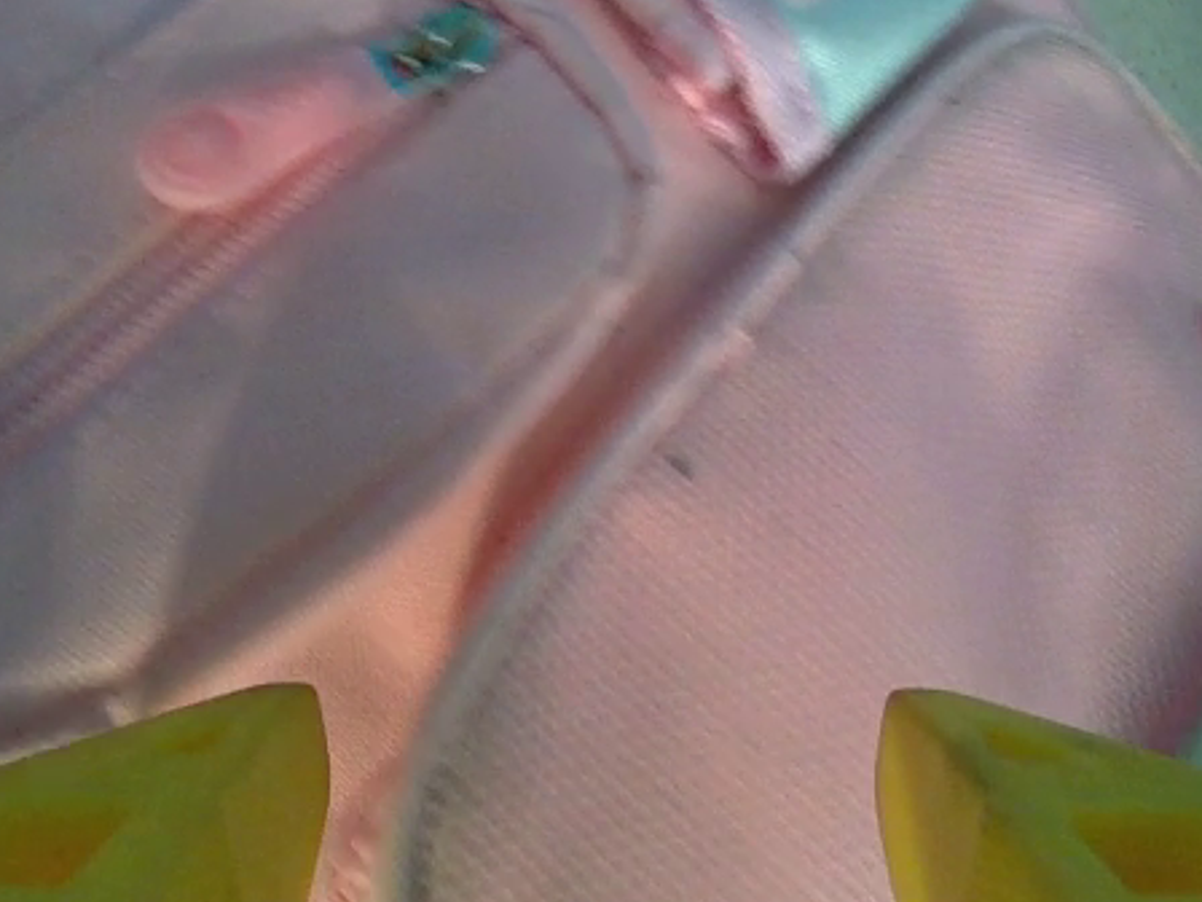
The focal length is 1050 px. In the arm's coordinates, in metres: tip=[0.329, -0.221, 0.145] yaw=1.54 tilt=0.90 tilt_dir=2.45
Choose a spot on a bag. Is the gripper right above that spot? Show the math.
Bag: at (613, 38)
Where the gripper would land: (473, 717)
Error right in the picture ≈ 0.029 m
Error up in the picture ≈ 0.094 m
Picture right, in the arm's axes = (cos(yaw), sin(yaw)) = (cos(1.54), sin(1.54)) = (0.031, 1.000)
Picture up, in the arm's axes = (-sin(yaw), cos(yaw)) = (-1.000, 0.031)
Move = error right × picture right + error up × picture up = 0.029 × (0.031, 1.000) + 0.094 × (-1.000, 0.031) = (-0.093, 0.032) m
Goal = tip + move = (0.329, -0.221) + (-0.093, 0.032) = (0.236, -0.189) m
Length of the move = √((-0.093)² + 0.032²) = 0.098 m
Lined up (within 0.02 m)? 0.098 ≥ 0.02, so no
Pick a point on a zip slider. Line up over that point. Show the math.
Zip slider: at (229, 146)
Where the gripper would land: (473, 717)
Error right in the picture ≈ -0.025 m
Error up in the picture ≈ 0.063 m
Picture right, in the arm's axes = (cos(yaw), sin(yaw)) = (cos(1.54), sin(1.54)) = (0.031, 1.000)
Picture up, in the arm's axes = (-sin(yaw), cos(yaw)) = (-1.000, 0.031)
Move = error right × picture right + error up × picture up = -0.025 × (0.031, 1.000) + 0.063 × (-1.000, 0.031) = (-0.064, -0.023) m
Goal = tip + move = (0.329, -0.221) + (-0.064, -0.023) = (0.265, -0.244) m
Length of the move = √((-0.064)² + (-0.023)²) = 0.068 m
Lined up already (within 0.02 m)? 0.068 ≥ 0.02, so no
